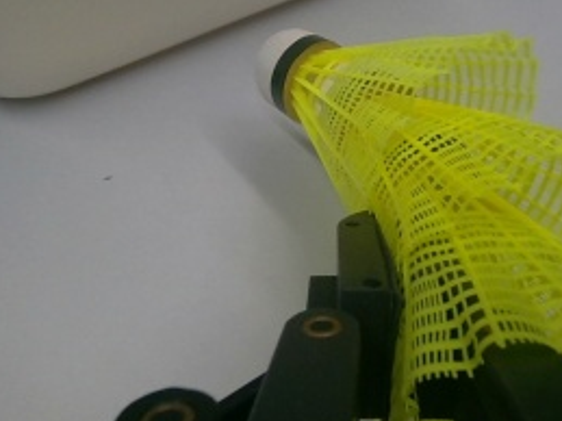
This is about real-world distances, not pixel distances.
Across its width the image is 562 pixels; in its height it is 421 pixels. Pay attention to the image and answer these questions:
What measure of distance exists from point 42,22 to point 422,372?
172 millimetres

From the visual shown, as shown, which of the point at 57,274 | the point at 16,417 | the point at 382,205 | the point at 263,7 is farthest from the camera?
the point at 263,7

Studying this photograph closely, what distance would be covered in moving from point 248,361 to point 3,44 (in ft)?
0.450

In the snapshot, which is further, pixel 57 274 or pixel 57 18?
pixel 57 18

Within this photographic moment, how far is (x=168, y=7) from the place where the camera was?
193 mm

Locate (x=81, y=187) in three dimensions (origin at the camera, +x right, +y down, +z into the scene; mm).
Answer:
(-67, -8, 171)

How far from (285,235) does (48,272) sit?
71 mm

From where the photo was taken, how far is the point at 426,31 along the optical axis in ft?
0.695

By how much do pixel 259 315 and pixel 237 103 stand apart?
9.2cm

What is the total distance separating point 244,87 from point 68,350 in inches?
4.54

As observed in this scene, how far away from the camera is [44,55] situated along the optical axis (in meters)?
0.182

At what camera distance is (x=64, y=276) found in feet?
0.491

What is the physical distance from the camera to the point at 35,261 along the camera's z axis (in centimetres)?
15.4

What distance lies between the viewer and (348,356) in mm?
63

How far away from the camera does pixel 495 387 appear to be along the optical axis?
0.058 metres

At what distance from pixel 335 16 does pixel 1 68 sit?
0.137 meters

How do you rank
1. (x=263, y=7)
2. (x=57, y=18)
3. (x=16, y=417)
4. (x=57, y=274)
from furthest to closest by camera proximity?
1. (x=263, y=7)
2. (x=57, y=18)
3. (x=57, y=274)
4. (x=16, y=417)

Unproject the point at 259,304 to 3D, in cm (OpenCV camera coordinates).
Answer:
(-0.6, 2.7, 13.7)

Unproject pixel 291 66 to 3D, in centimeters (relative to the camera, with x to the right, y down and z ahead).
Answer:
(0.4, -4.0, 13.4)

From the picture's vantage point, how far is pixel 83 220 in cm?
16.2

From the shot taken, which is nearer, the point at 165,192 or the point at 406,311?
the point at 406,311

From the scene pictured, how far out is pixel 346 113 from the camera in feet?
0.374

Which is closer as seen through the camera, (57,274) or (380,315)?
(380,315)
